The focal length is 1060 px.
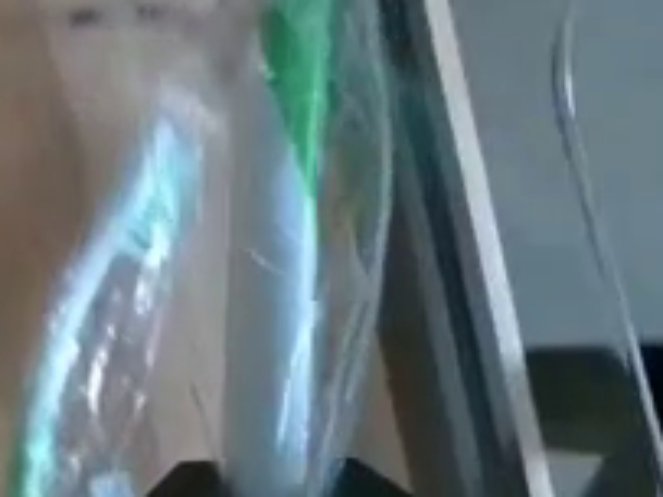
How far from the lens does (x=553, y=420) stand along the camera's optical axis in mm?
255

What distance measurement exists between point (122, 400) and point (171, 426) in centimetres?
1.3

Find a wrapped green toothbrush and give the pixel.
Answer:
(275,282)

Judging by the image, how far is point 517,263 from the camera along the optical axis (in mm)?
267

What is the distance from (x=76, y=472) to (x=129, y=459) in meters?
0.012

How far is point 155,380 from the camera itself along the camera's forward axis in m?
0.222

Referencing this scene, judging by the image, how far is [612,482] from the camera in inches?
9.68

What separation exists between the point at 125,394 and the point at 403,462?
2.68 inches

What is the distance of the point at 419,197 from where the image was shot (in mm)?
256

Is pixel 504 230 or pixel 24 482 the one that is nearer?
pixel 24 482

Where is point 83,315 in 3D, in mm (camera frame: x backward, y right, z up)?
(-213, -51, -14)

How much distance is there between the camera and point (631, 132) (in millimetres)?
1601

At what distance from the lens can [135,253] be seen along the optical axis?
0.725ft

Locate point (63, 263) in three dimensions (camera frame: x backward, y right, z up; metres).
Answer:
(-0.219, -0.057, -0.003)

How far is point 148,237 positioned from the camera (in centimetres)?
22.3

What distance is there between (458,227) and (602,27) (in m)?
1.412
